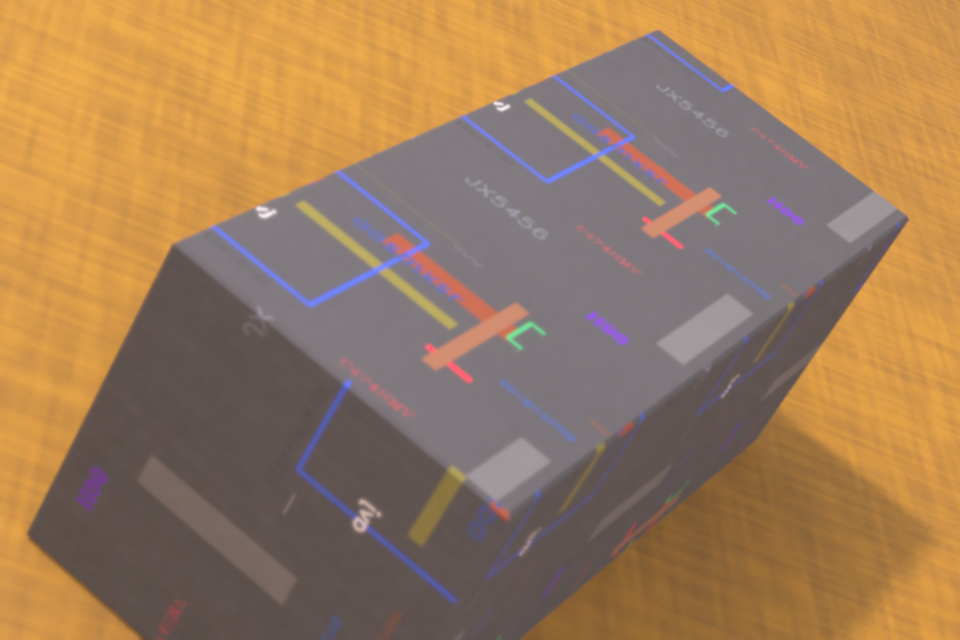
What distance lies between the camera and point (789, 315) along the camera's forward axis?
0.515 meters

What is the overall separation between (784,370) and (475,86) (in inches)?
6.28

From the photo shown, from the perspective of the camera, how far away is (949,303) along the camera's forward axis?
28.33 inches

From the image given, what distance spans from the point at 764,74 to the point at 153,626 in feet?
1.288

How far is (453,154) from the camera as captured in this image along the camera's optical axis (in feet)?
1.614

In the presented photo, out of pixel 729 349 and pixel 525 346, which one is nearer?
pixel 525 346

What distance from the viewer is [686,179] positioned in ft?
1.744

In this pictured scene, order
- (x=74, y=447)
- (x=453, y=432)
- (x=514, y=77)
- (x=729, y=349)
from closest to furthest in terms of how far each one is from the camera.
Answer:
1. (x=453, y=432)
2. (x=74, y=447)
3. (x=729, y=349)
4. (x=514, y=77)

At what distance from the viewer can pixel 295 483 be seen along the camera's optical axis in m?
0.424

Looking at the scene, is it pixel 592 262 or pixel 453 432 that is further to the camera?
pixel 592 262

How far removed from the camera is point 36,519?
1.495 feet

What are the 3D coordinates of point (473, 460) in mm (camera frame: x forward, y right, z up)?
(412, -1, -23)

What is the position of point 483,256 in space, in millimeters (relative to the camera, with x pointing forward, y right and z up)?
(466, 1, 12)

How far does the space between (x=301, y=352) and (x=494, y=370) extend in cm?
3.9

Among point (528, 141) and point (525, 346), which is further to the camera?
point (528, 141)

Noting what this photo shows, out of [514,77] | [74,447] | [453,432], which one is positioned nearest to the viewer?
[453,432]

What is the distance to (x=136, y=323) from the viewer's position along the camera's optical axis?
1.415ft

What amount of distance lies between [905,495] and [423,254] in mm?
210

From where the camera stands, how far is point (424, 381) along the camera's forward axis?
0.424 meters

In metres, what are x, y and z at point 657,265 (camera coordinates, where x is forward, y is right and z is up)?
(0.495, 0.035, 0.011)

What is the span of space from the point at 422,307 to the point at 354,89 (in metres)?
0.219

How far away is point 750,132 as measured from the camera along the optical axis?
1.856ft

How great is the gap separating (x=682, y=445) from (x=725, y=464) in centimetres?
8.0
